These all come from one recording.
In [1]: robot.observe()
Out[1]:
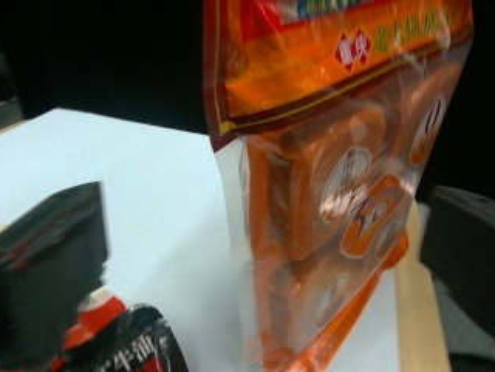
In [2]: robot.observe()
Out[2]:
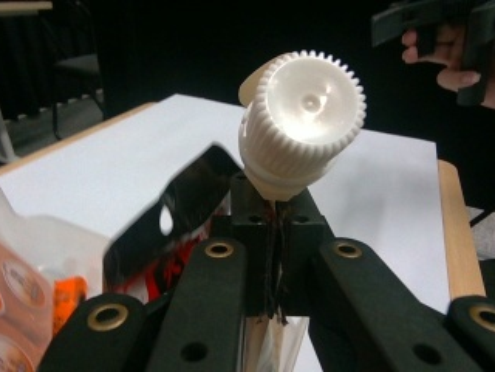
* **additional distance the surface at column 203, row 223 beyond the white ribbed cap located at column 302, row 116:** 5.6 cm
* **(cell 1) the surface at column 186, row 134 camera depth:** 47.6 cm
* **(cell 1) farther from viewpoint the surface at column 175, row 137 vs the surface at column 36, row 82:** the surface at column 36, row 82
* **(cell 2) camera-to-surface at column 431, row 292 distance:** 29.1 cm
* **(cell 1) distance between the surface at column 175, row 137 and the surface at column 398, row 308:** 33.6 cm
